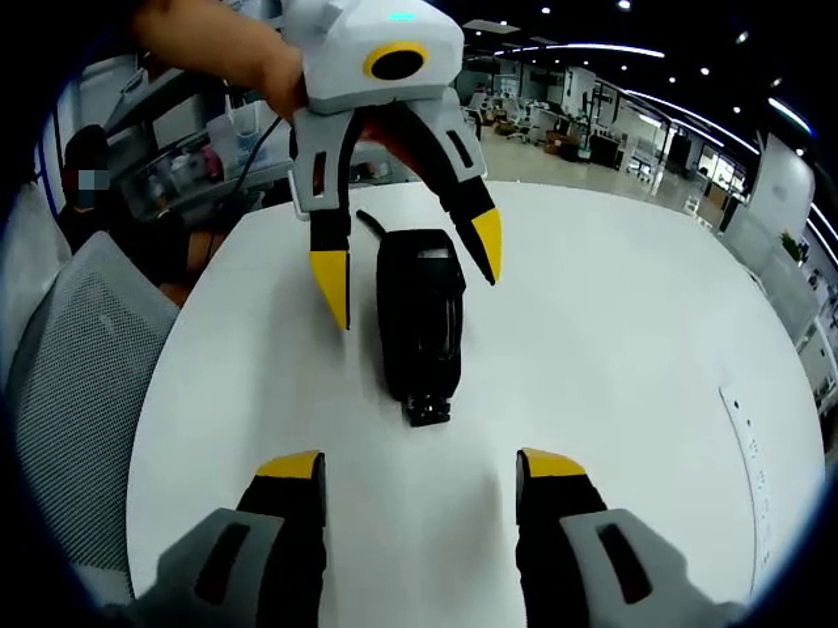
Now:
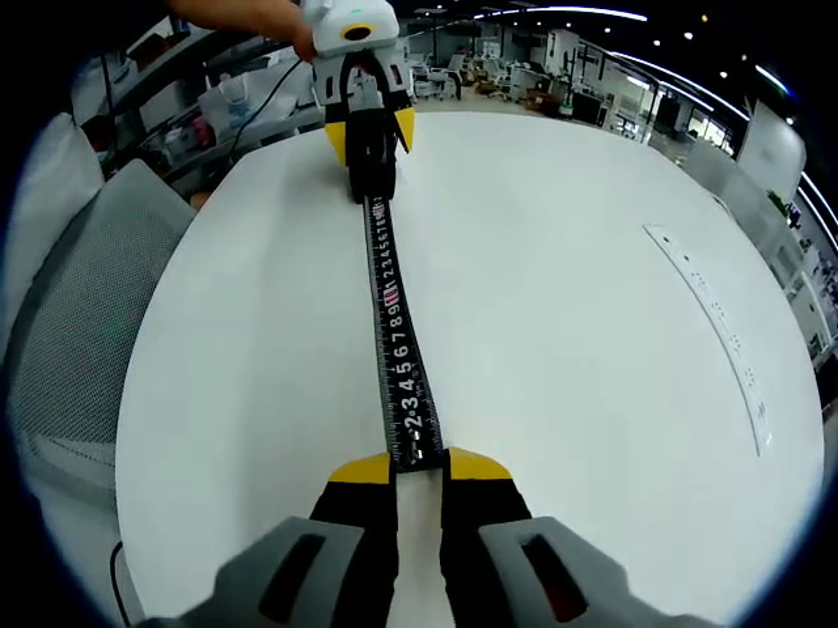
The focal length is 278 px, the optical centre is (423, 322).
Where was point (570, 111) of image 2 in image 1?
[588, 155]
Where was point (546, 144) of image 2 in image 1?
[617, 248]
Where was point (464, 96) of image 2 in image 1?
[483, 136]
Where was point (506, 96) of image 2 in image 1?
[525, 137]
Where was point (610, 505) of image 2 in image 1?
out of view
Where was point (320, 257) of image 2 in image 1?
[353, 511]
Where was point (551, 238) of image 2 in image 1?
[643, 460]
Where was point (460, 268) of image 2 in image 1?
hidden
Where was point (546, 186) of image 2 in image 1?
[636, 348]
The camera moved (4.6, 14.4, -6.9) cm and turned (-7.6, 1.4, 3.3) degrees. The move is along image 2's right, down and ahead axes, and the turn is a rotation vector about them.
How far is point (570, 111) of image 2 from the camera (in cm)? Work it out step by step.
Match in image 1: (588, 155)
Lens distortion: too large to triangulate
Depth by eye: about 312.3 cm
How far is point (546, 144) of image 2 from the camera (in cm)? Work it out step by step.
Match in image 1: (617, 248)
Lens distortion: too large to triangulate
Depth by eye: about 36.5 cm
